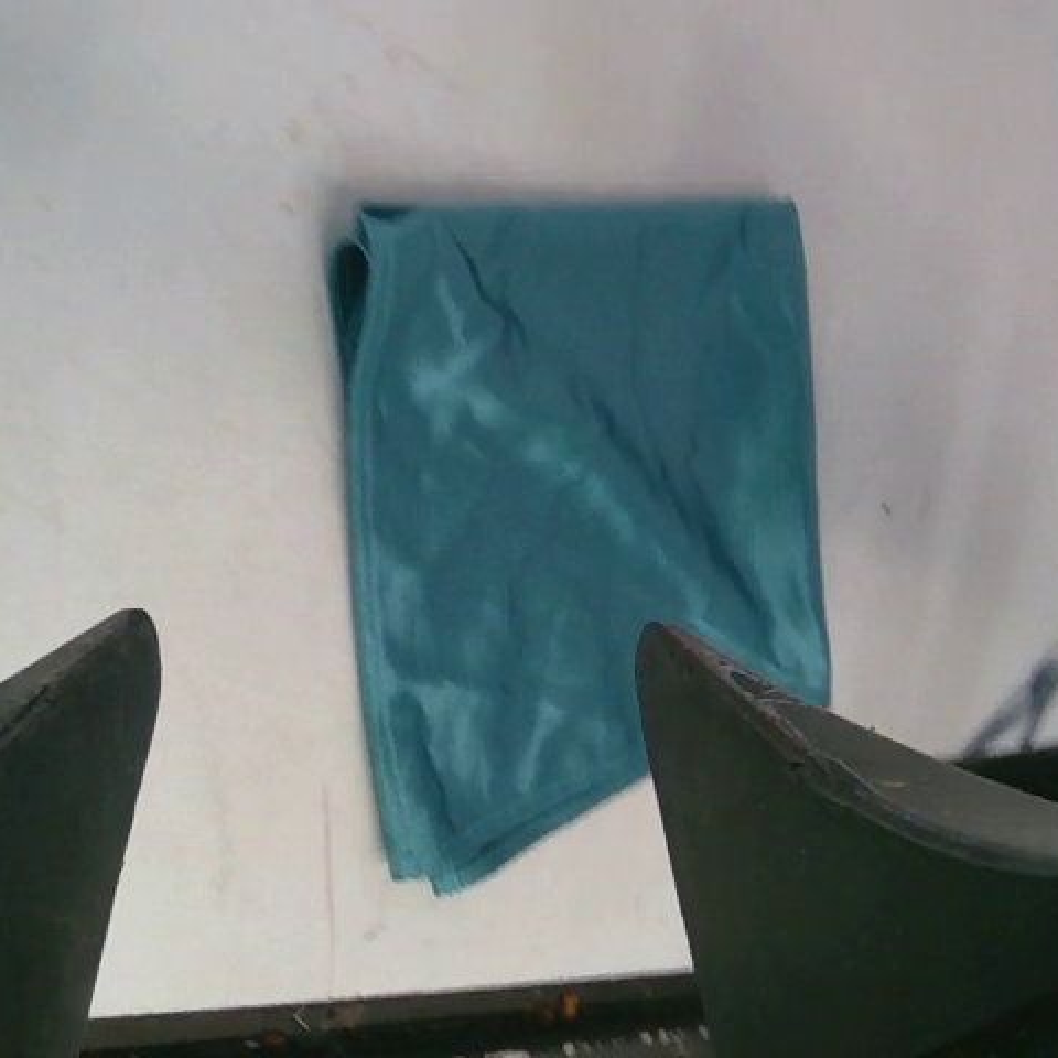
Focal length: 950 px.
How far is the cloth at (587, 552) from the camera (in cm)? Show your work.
Physical size ≈ 23.4 cm
Opposite edges: (561, 208), (607, 797)
Size in the image = √((607 − 561)² + (797 − 208)²) = 591 px
Depth = focal length × physical size ÷ size in the image = 950 × 23.4 ÷ 591 = 37.6 cm
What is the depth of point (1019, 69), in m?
0.546
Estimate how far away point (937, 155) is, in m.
0.501
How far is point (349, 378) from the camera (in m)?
0.296
